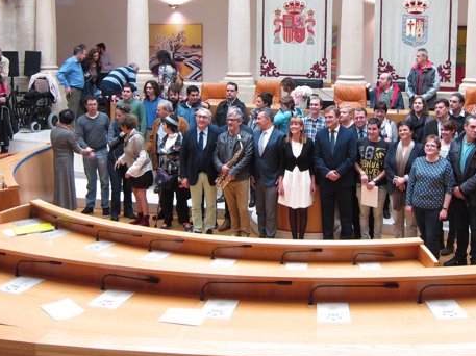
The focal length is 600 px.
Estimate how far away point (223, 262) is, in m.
4.395
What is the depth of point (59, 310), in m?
3.418
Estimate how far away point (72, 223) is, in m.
5.152
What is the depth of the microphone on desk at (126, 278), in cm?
364.5
